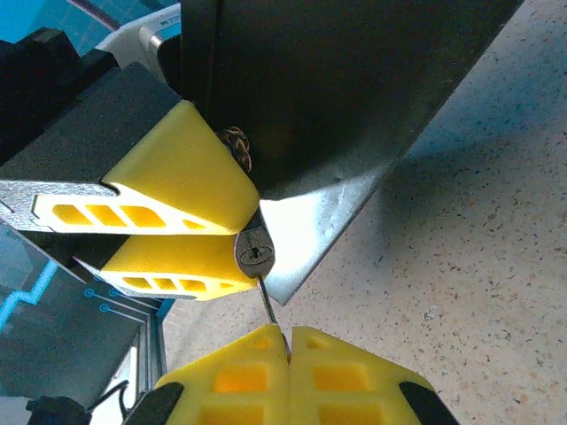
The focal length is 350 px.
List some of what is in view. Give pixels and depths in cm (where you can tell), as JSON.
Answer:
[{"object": "thin key", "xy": [268, 305]}, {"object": "tiny dark padlock", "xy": [254, 252], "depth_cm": 11.6}]

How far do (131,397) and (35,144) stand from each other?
0.606m

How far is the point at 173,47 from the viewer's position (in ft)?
0.506

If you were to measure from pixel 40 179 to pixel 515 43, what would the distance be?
0.321 metres

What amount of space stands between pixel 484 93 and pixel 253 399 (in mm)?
288

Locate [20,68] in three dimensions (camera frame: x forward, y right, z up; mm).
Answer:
(109, -84, 47)

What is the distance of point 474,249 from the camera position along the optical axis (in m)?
0.212

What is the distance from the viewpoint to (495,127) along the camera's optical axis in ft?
0.790

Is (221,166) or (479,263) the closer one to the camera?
(221,166)

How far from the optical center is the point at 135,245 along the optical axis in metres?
0.132

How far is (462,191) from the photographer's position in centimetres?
23.8

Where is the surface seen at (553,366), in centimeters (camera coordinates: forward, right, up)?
(15.4, 12.0, -6.7)

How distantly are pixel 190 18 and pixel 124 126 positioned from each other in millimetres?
49

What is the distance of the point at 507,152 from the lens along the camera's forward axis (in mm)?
224

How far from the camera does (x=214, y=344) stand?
428 millimetres

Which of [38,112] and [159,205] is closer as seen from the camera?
[159,205]

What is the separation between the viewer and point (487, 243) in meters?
0.206

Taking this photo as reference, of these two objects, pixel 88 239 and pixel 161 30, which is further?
pixel 161 30
